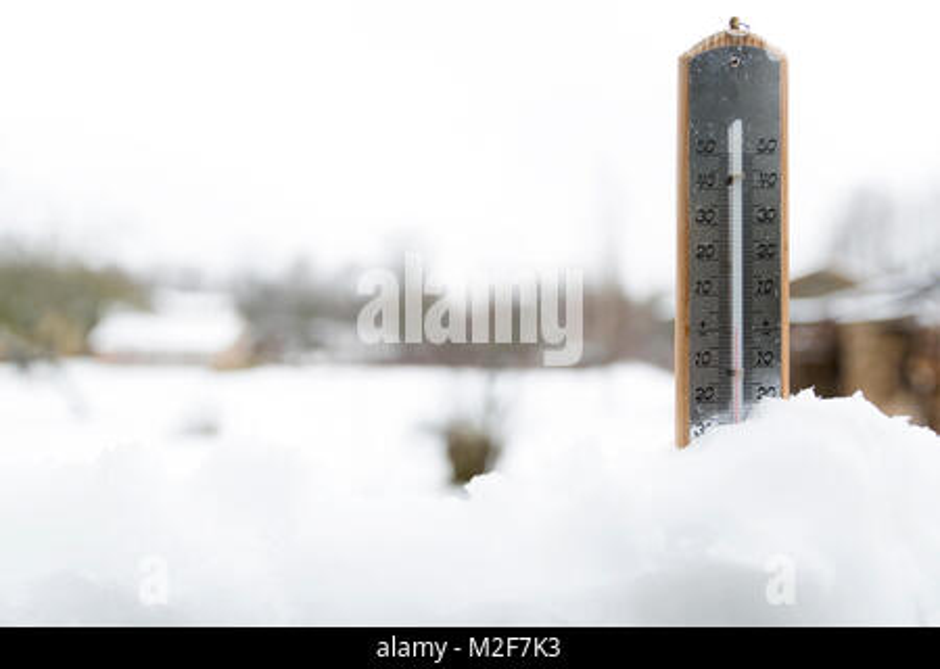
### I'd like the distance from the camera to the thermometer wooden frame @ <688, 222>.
I'd say 0.342 meters.

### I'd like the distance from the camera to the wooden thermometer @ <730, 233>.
I'd say 0.339 meters.

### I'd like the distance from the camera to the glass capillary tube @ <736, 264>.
I'd say 0.337 meters.

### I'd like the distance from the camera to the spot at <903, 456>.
I'd say 0.293 meters.

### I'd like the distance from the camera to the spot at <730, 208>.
I'd say 0.339 meters.

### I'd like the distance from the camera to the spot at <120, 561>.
I'd say 0.282 meters.

